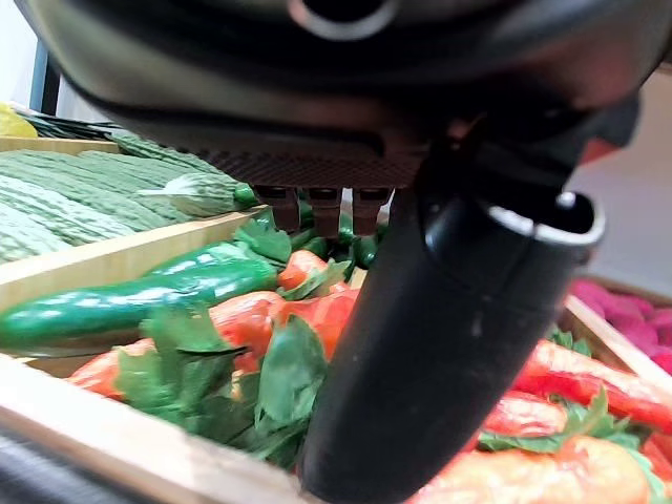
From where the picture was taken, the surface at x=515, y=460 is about 12.8 cm away.
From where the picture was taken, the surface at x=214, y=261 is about 23.9 cm away.
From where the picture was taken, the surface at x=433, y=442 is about 6.4 cm away.
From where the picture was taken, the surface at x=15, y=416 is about 9.0 cm away.
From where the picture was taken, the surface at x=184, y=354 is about 12.5 cm away.
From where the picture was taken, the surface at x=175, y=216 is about 28.7 cm away.
